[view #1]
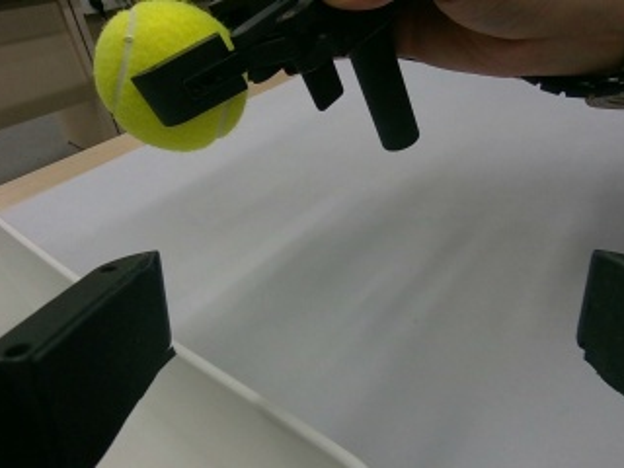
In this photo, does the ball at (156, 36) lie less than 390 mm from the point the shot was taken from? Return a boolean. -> True
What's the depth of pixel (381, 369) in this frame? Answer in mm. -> ~234 mm
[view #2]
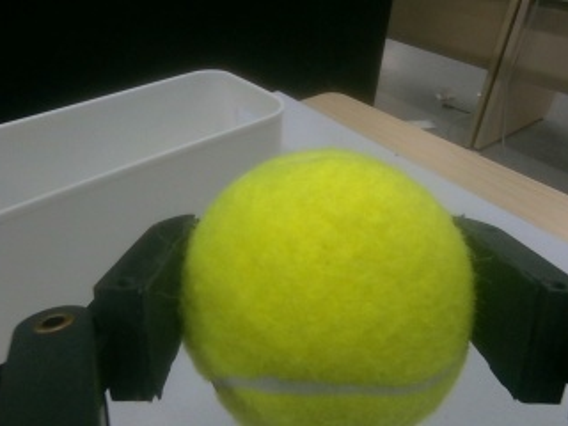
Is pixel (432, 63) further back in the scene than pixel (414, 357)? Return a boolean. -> True
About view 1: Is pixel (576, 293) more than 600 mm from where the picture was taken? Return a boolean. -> False
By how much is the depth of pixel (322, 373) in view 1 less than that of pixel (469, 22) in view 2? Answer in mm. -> 1272 mm
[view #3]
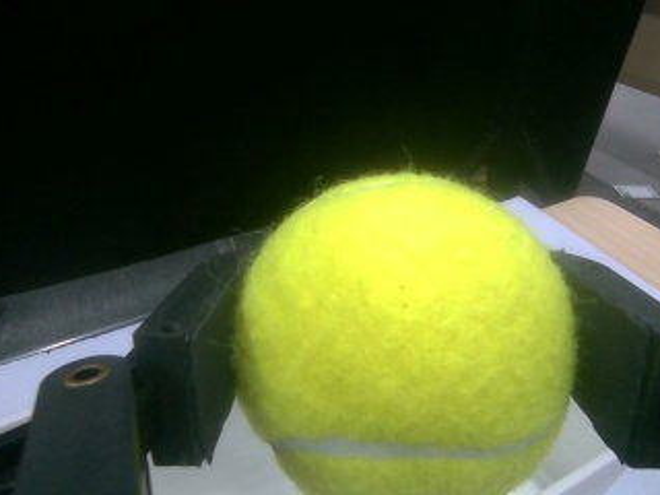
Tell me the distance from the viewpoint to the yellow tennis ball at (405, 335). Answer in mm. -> ~57 mm
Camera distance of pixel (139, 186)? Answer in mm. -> ~1025 mm
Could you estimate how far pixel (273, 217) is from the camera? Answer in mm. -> ~1211 mm
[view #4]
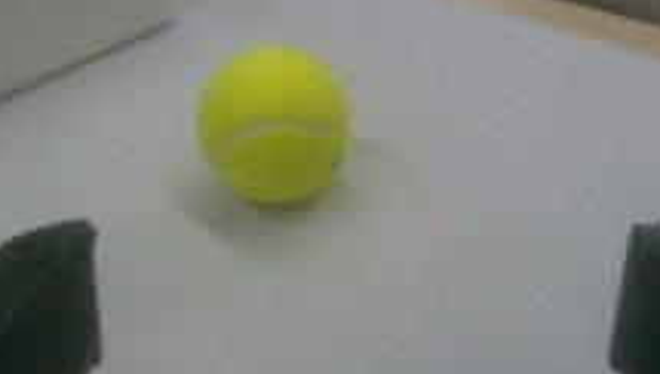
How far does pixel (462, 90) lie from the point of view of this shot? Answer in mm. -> ~385 mm
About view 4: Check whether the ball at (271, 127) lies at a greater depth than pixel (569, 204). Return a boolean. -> False
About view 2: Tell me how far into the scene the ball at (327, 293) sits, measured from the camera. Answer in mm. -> ~60 mm
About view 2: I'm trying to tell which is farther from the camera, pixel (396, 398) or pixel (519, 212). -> Pixel (519, 212)
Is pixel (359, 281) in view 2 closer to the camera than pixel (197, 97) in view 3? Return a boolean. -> True
